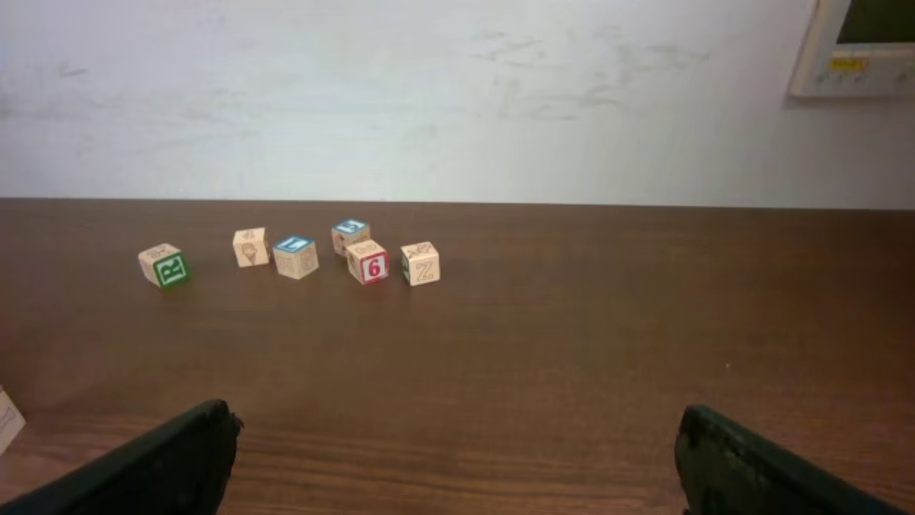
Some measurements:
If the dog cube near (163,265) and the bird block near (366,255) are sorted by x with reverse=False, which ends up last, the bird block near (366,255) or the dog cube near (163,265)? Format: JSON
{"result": "the bird block"}
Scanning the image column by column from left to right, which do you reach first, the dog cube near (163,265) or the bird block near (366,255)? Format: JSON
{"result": "the dog cube"}
